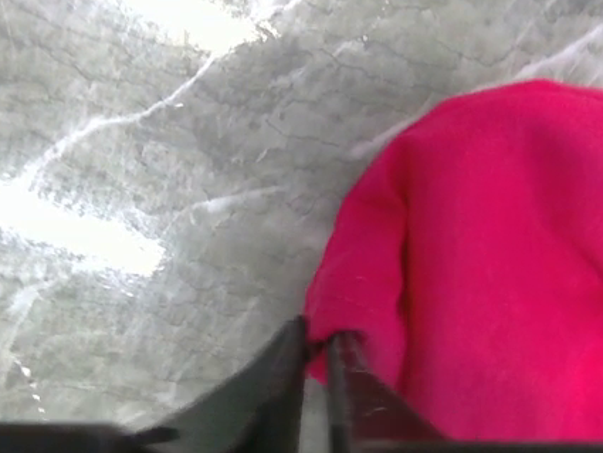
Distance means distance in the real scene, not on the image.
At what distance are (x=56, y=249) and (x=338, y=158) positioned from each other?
0.083 m

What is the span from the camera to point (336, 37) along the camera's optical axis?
152mm

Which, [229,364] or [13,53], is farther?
[229,364]

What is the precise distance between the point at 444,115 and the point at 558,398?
3.70 inches

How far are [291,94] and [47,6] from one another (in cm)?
6.4

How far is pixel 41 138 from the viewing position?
5.97 inches

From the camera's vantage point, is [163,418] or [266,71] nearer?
[266,71]

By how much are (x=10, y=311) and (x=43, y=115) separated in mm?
56

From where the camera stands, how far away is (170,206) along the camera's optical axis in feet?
0.520

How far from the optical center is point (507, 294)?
0.161 m

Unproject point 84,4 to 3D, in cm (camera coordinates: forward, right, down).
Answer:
(14.5, -5.4, -5.5)

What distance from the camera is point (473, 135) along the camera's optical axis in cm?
15.5

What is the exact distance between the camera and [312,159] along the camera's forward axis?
15.9 cm

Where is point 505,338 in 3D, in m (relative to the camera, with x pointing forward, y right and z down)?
(0.161, 0.061, 0.034)

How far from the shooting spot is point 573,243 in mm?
161

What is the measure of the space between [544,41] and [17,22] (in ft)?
0.458

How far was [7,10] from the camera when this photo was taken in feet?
0.474

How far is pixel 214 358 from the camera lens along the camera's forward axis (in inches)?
6.71

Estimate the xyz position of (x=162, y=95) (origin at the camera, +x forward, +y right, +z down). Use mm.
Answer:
(152, -36, -34)
